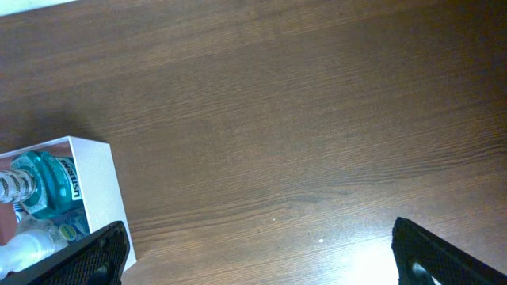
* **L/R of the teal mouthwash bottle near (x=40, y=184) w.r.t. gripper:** left
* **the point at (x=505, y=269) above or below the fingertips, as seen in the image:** below
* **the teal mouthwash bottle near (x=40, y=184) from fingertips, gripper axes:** left 23.1 cm, then down 8.7 cm, then forward 15.9 cm
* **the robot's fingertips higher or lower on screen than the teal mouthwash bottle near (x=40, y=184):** lower
